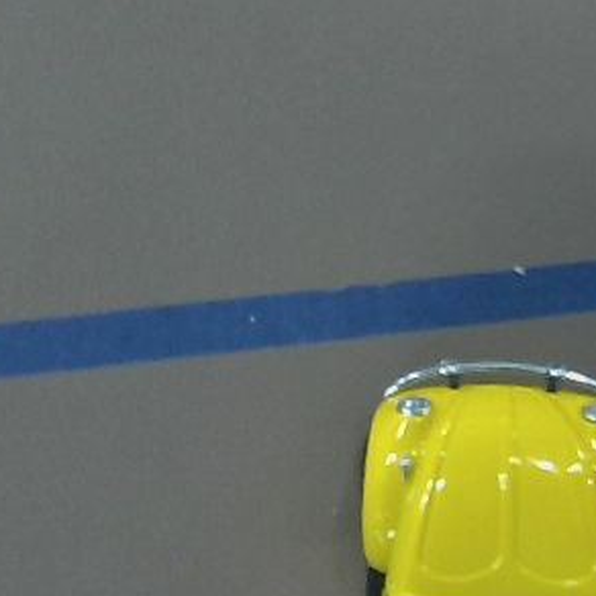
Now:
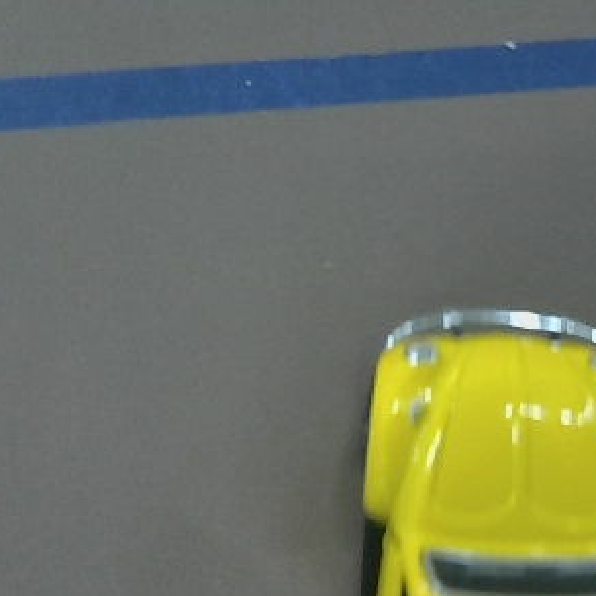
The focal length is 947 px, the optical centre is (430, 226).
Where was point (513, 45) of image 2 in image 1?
[521, 271]
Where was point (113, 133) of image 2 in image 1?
[114, 378]
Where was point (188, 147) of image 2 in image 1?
[191, 390]
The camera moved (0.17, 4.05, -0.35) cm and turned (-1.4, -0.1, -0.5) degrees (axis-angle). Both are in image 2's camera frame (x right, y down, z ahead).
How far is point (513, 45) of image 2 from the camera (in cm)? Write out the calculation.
Match in image 1: (521, 271)
Lens distortion: small
Without the rotation = (521, 271) rotated by (1.4, 0.1, 0.5) degrees = (522, 249)
Disparity in y = 249 − 45 = 204 px
Pixels from centre = 249 − 226 = 23 px
Depth = (focal length × move down − pixels from centre × move ahead) / disparity = (947 × 4.05 − 23 × (-0.35)) / 204 = (3835.35 − (-8.05)) / 204 = 3843.4 / 204 = 18.8 cm
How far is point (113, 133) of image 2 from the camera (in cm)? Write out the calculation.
Match in image 1: (114, 378)
Lens distortion: small
Without the rotation = (114, 378) rotated by (1.4, 0.1, 0.5) degrees = (116, 352)
Disparity in y = 352 − 133 = 219 px
Pixels from centre = 352 − 226 = 126 px
Depth = (focal length × move down − pixels from centre × move ahead) / disparity = (947 × 4.05 − 126 × (-0.35)) / 219 = (3835.35 − (-44.1)) / 219 = 3879.45 / 219 = 17.7 cm
